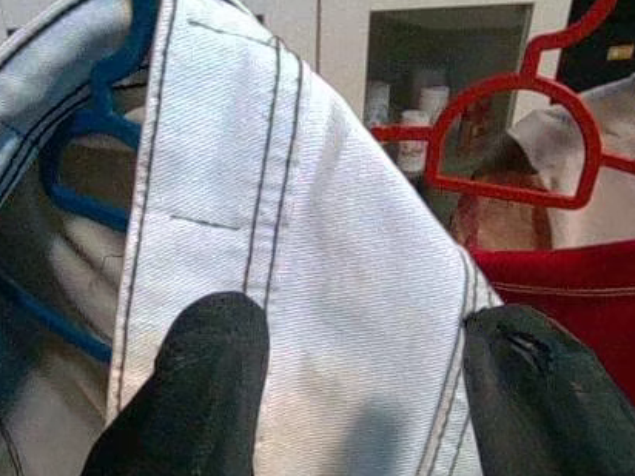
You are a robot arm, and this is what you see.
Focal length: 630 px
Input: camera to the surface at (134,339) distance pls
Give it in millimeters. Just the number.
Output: 127
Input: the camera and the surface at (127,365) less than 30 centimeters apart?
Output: yes
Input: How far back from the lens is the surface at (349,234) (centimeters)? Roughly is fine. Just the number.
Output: 14
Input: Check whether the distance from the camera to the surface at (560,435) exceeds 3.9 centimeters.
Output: yes
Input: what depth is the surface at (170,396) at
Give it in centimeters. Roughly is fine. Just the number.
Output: 7
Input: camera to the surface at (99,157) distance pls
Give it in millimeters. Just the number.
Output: 177
